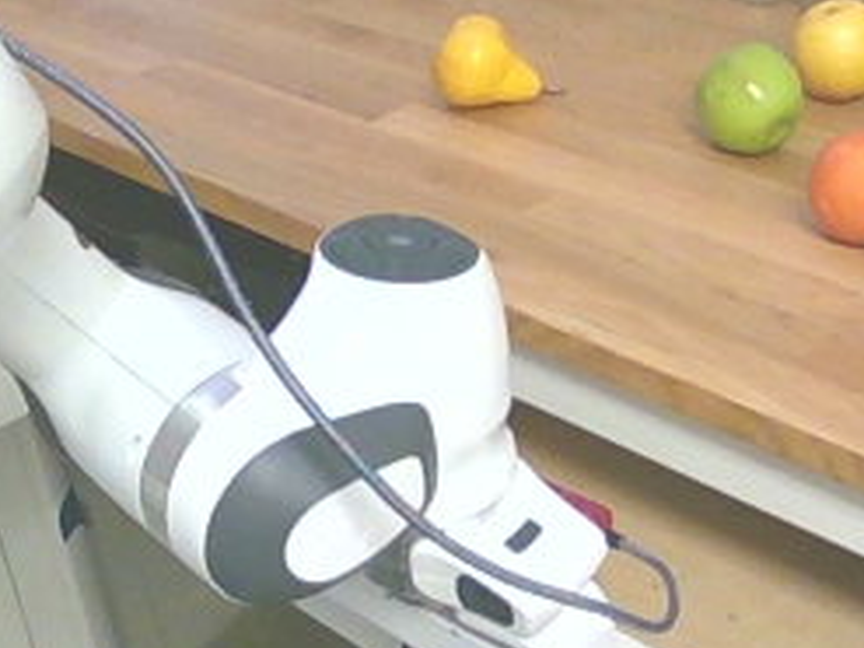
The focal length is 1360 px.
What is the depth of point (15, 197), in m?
0.38
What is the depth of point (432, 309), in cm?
55.7
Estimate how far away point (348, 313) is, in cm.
54.8
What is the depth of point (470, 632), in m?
0.68
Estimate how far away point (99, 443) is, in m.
0.56
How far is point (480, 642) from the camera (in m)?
0.68
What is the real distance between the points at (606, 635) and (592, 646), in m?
0.01
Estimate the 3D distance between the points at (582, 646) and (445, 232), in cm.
20.8
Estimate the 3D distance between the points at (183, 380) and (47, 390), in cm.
6.4
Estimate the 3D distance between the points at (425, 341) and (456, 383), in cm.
2.9
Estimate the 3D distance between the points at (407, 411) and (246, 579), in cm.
9.1
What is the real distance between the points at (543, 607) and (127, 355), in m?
0.21
